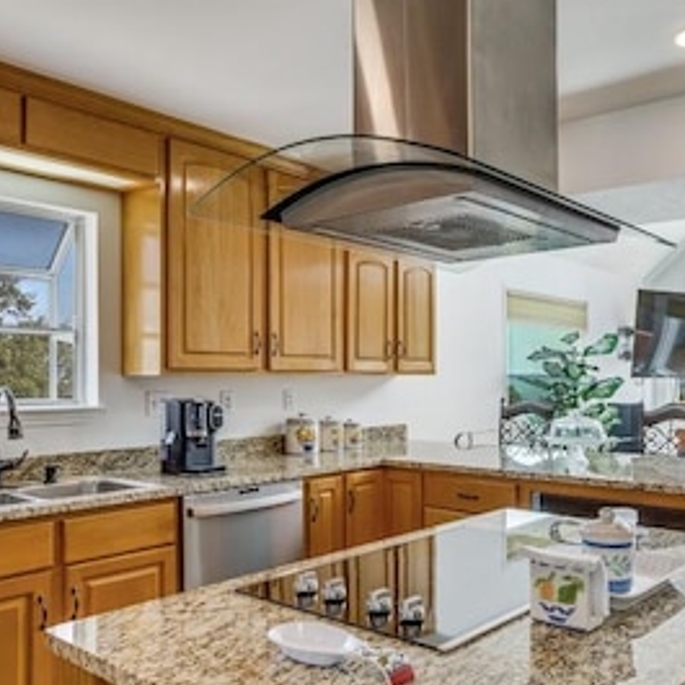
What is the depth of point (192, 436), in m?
3.197
